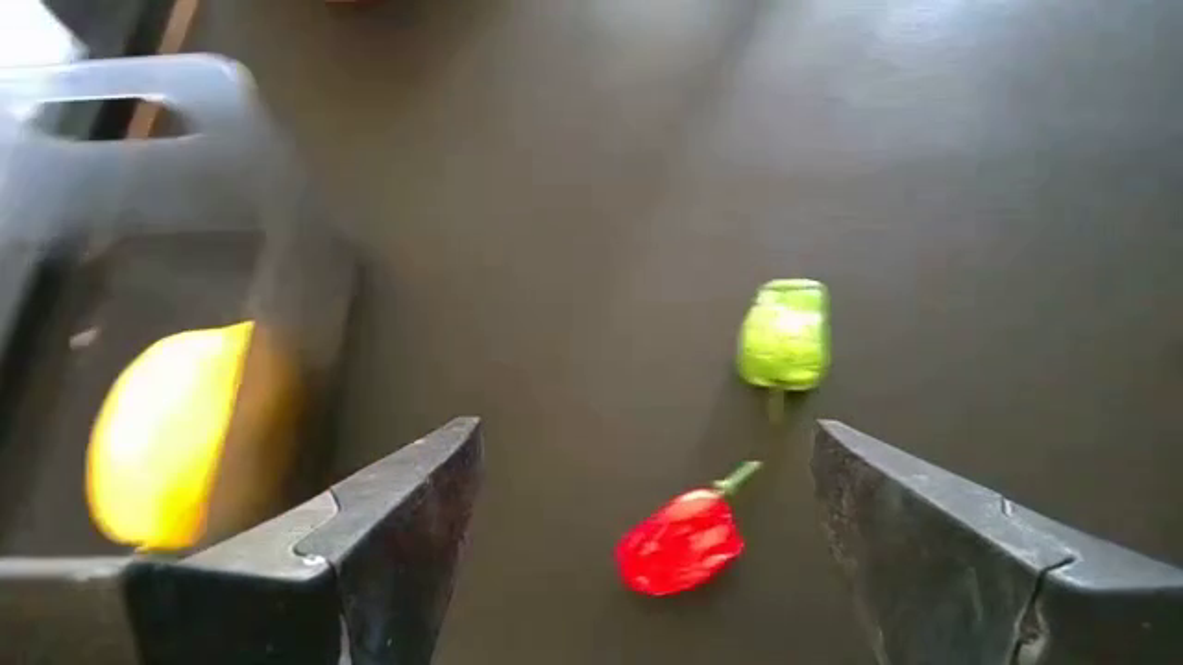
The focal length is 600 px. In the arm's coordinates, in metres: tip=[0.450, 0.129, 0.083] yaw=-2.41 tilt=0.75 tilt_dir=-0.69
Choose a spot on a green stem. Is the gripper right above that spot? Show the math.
Green stem: at (749, 468)
Spot straight below the gripper: (665, 502)
Gap right in the image: about 0.027 m
Gap up in the image: about 0.011 m
Image right, in the arm's axes = (cos(yaw), sin(yaw)) = (cos(-2.41), sin(-2.41)) = (-0.744, -0.668)
Image up, in the arm's axes = (-sin(yaw), cos(yaw)) = (0.668, -0.744)
Move = gap right * image right + gap up * image up = 0.027 * (-0.744, -0.668) + 0.011 * (0.668, -0.744) = (-0.013, -0.026) m
New position = tip + move = (0.450, 0.129) + (-0.013, -0.026) = (0.437, 0.103) m
Distance to move = sqrt((-0.013)^2 + (-0.026)^2) = 0.029 m
Lined up (within 0.02 m)? 0.029 >= 0.02, so no
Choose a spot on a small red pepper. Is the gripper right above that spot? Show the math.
Small red pepper: at (684, 544)
Spot straight below the gripper: (665, 502)
Gap right in the image: about 0.005 m
Gap up in the image: about -0.012 m
Image right, in the arm's axes = (cos(yaw), sin(yaw)) = (cos(-2.41), sin(-2.41)) = (-0.744, -0.668)
Image up, in the arm's axes = (-sin(yaw), cos(yaw)) = (0.668, -0.744)
Move = gap right * image right + gap up * image up = 0.005 * (-0.744, -0.668) + (-0.012) * (0.668, -0.744) = (-0.012, 0.006) m
New position = tip + move = (0.450, 0.129) + (-0.012, 0.006) = (0.438, 0.135) m
Distance to move = sqrt((-0.012)^2 + 0.006^2) = 0.013 m
Lined up (within 0.02 m)? 0.013 < 0.02, so yes
